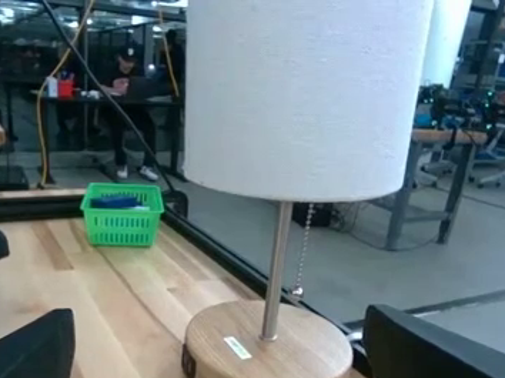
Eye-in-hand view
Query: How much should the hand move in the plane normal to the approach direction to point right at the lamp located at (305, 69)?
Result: right: 55 millimetres, then up: 63 millimetres
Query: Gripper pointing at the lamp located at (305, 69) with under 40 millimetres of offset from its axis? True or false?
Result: false
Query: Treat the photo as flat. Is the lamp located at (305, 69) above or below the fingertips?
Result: above
